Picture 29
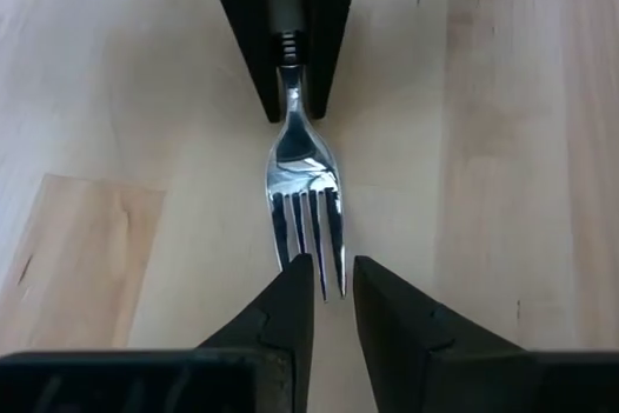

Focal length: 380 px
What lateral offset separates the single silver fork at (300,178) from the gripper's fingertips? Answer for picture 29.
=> Left by 1.0cm.
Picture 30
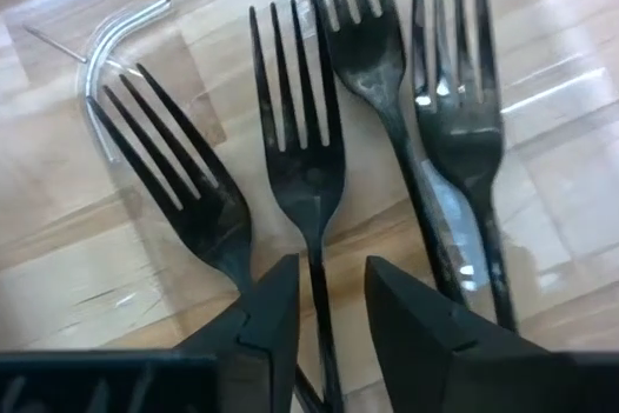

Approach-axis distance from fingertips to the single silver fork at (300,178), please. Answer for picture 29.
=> 1.9cm.
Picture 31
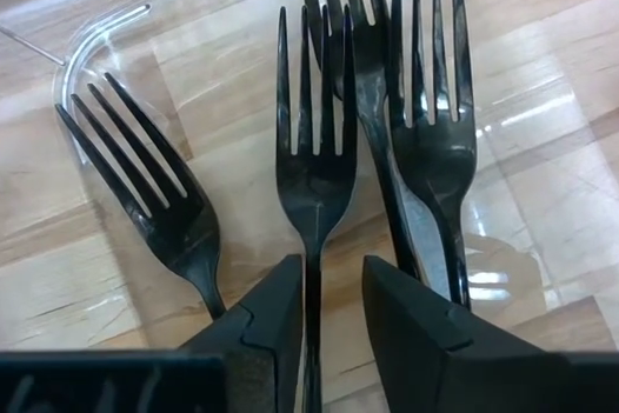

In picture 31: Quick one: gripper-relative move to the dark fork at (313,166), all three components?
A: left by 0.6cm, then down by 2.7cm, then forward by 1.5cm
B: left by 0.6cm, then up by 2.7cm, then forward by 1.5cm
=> B
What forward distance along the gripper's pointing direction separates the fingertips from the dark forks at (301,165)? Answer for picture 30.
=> 1.7cm.
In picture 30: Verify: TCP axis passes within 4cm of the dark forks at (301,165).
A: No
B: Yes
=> B
